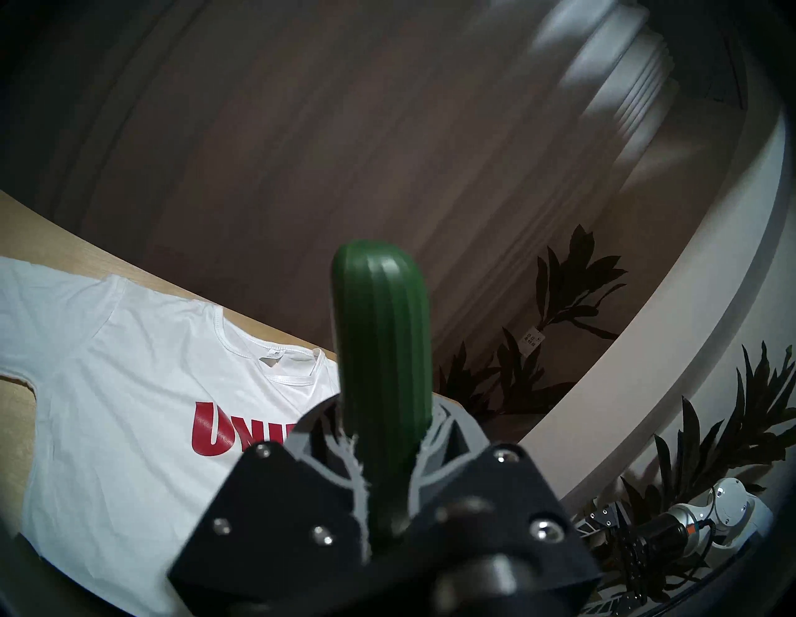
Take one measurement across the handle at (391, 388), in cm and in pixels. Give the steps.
True size ~ 2.8 cm
Edges: (341, 392), (432, 385)
Size in the image = sqrt((432 - 341)**2 + (392 - 385)**2) = 91 px
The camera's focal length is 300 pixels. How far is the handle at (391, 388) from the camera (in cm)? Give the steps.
Depth = focal length * true size / size in the image = 300 * 2.8 / 91 = 9.2 cm
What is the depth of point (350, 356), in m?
0.086
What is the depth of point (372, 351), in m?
0.085
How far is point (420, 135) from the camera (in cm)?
101.0
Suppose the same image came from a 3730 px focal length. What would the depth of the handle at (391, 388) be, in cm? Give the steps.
Depth = focal length * true size / size in the image = 3730 * 2.8 / 91 = 114.8 cm
